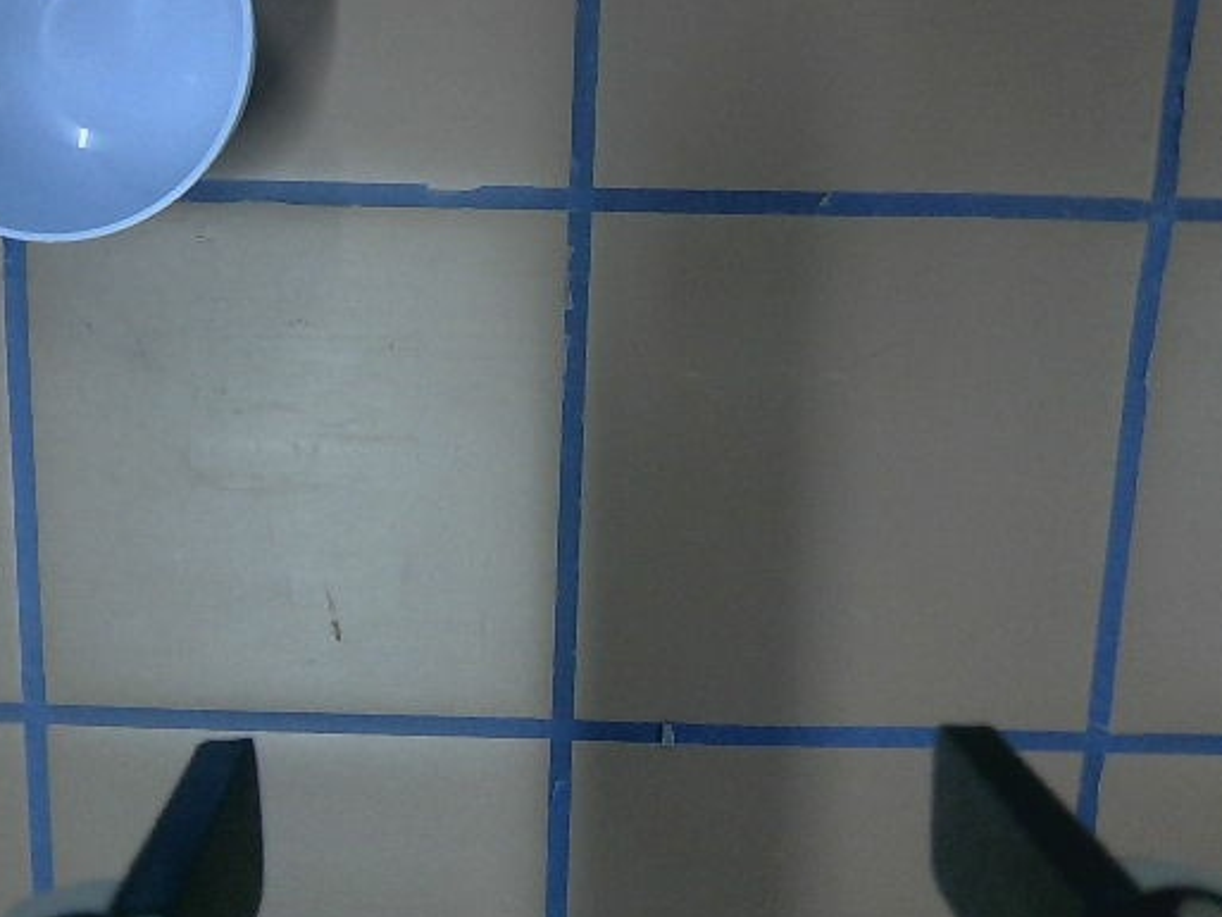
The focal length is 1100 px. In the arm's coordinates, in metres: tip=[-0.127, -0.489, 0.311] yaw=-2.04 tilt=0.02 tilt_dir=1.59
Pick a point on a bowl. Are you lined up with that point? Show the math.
Bowl: at (44, 36)
Spot straight below the gripper: (547, 404)
Gap right in the picture ≈ -0.201 m
Gap up in the picture ≈ 0.157 m
Picture right, in the arm's axes = (cos(yaw), sin(yaw)) = (cos(-2.04), sin(-2.04)) = (-0.452, -0.892)
Picture up, in the arm's axes = (-sin(yaw), cos(yaw)) = (0.892, -0.452)
Move = gap right × picture right + gap up × picture up = -0.201 × (-0.452, -0.892) + 0.157 × (0.892, -0.452) = (0.231, 0.108) m
Target = tip + move = (-0.127, -0.489) + (0.231, 0.108) = (0.104, -0.381) m
Length of the move = √(0.231² + 0.108²) = 0.255 m
Lined up (within 0.02 m)? 0.255 ≥ 0.02, so no
